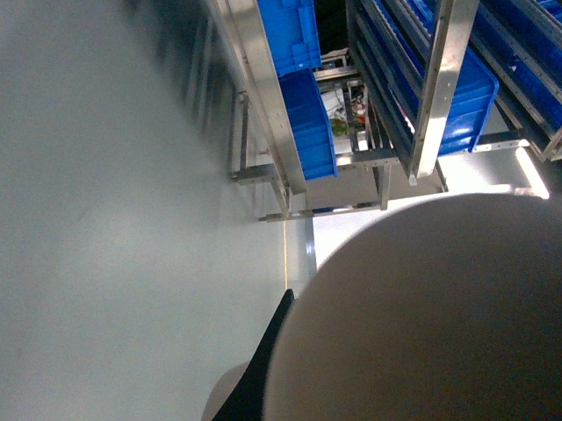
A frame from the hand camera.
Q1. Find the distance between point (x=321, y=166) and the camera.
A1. 1495 mm

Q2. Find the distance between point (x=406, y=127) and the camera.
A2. 1583 mm

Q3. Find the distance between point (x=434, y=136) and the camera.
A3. 1308 mm

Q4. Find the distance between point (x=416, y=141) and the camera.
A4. 1350 mm

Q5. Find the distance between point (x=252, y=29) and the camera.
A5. 902 mm

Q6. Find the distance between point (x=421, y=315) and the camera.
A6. 69 mm

